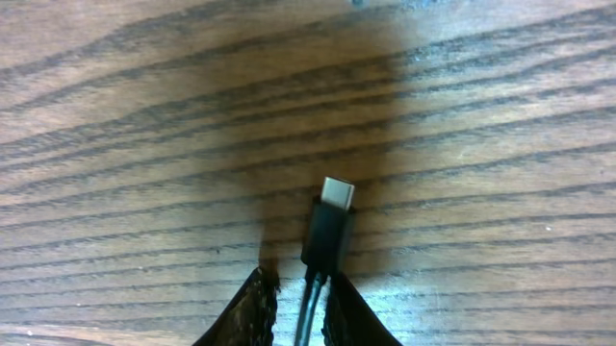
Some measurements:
Let me know the depth of pixel (x=38, y=61). Measure in cm.

around 8.6 centimeters

Pixel (x=129, y=229) — depth (cm)?

around 9.9 centimeters

How far does pixel (x=469, y=38) lie from the point of view of this shot (cm)?

around 7.2 centimeters

depth from camera for pixel (x=214, y=172)
Measure in cm.

around 9.0 centimeters

How far does pixel (x=179, y=33) lie from the point of view of this shot (cm)?

around 7.9 centimeters

Please determine how far apart pixel (x=417, y=14) and pixel (x=214, y=172) are. Measure in cm.

around 6.6 centimeters

